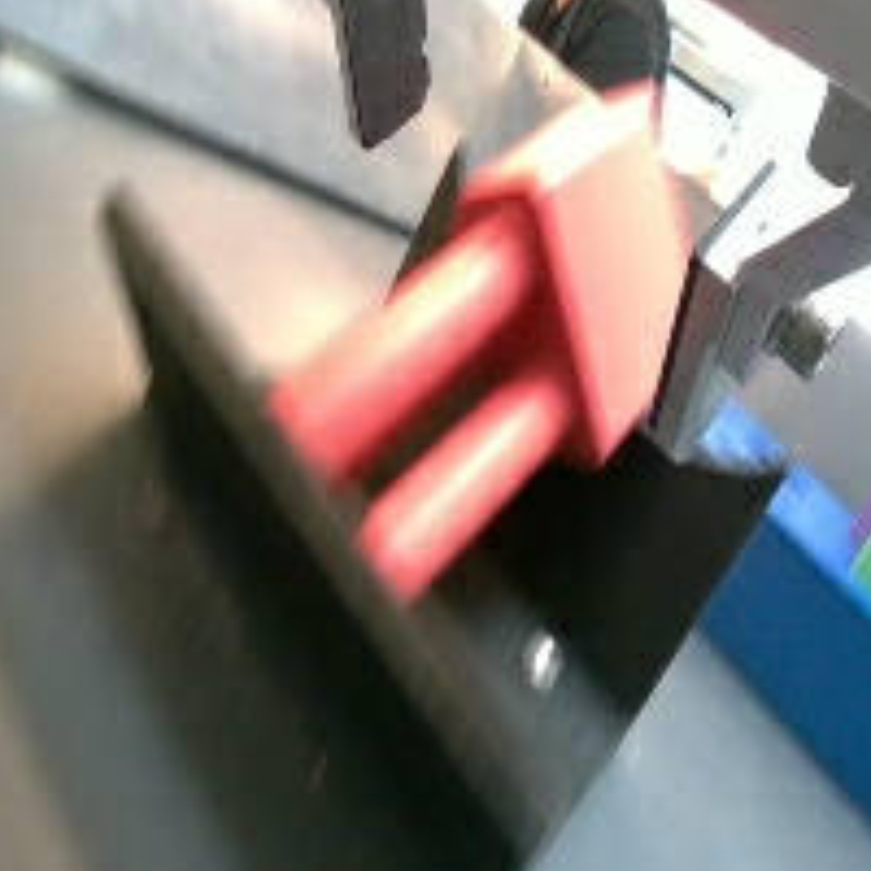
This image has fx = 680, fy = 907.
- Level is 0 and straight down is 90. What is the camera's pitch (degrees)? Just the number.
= 21
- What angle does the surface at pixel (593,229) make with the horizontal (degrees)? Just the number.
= 61
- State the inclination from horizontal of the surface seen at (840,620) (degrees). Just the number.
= 89
